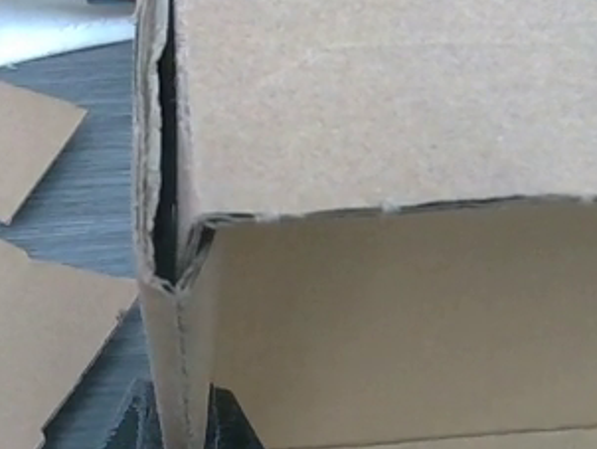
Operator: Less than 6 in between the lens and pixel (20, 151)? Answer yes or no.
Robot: no
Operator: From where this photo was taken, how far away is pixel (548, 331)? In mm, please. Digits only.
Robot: 198
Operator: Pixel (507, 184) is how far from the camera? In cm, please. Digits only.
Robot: 8.1
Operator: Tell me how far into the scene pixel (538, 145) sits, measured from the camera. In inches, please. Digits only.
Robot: 3.4
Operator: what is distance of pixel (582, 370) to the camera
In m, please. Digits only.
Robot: 0.218
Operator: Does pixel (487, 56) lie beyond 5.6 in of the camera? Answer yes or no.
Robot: no
